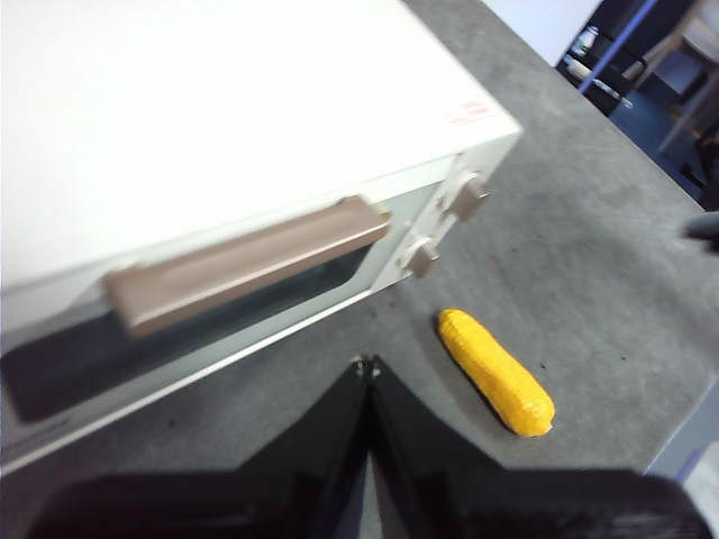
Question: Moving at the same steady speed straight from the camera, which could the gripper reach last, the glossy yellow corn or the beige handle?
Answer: The glossy yellow corn.

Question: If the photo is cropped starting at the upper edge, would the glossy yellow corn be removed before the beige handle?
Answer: No.

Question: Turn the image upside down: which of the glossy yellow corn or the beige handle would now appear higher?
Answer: The glossy yellow corn.

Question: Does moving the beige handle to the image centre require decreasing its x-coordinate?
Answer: No.

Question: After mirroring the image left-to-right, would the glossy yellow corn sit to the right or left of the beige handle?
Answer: Left.

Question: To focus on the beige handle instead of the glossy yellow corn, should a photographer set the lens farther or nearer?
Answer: Nearer.

